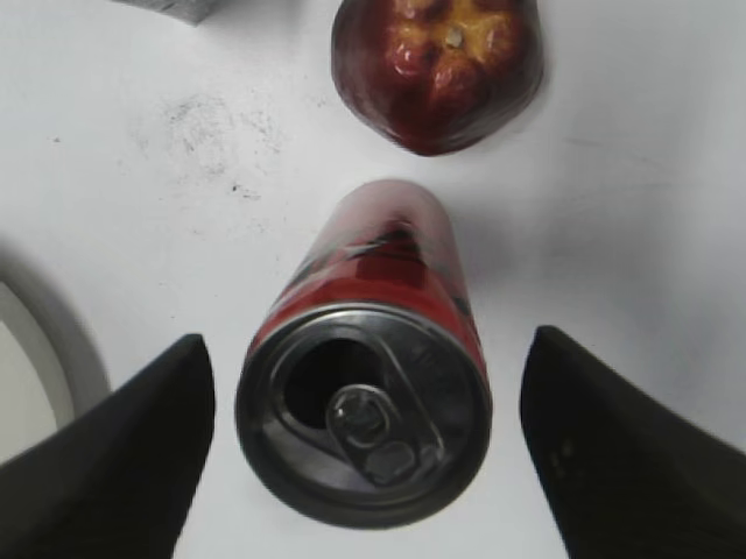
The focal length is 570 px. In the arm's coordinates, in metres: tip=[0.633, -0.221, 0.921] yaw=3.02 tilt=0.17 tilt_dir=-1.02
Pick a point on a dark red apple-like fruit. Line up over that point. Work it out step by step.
Dark red apple-like fruit: pixel (437, 64)
Going straight down, the gripper lands at: (369, 378)
Offset right in the image ~ 0.013 m
Offset up in the image ~ 0.065 m
Image right, in the arm's axes = (cos(yaw), sin(yaw)) = (cos(3.02), sin(3.02)) = (-0.993, 0.121)
Image up, in the arm's axes = (-sin(yaw), cos(yaw)) = (-0.121, -0.993)
Move = offset right * image right + offset up * image up = 0.013 * (-0.993, 0.121) + 0.065 * (-0.121, -0.993) = (-0.021, -0.063) m
Goal = tip + move = (0.633, -0.221) + (-0.021, -0.063) = (0.612, -0.284) m
Distance to move = sqrt((-0.021)**2 + (-0.063)**2) = 0.066 m
Lined up to begin with (within 0.02 m)? 0.066 >= 0.02, so no
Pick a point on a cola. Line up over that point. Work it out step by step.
Cola: pixel (367, 402)
Going straight down, the gripper lands at: (369, 378)
Offset right in the image ~ 0.000 m
Offset up in the image ~ -0.003 m
Image right, in the arm's axes = (cos(yaw), sin(yaw)) = (cos(3.02), sin(3.02)) = (-0.993, 0.121)
Image up, in the arm's axes = (-sin(yaw), cos(yaw)) = (-0.121, -0.993)
Move = offset right * image right + offset up * image up = 0.000 * (-0.993, 0.121) + (-0.003) * (-0.121, -0.993) = (0.000, 0.003) m
Goal = tip + move = (0.633, -0.221) + (0.000, 0.003) = (0.633, -0.218) m
Distance to move = sqrt(0.000**2 + 0.003**2) = 0.003 m
Lined up to begin with (within 0.02 m)? 0.003 < 0.02, so yes
